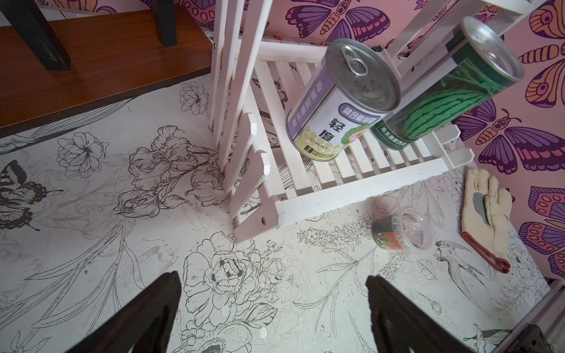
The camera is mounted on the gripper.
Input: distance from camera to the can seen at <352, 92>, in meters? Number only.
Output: 0.152
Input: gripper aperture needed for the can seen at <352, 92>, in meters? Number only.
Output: 0.065
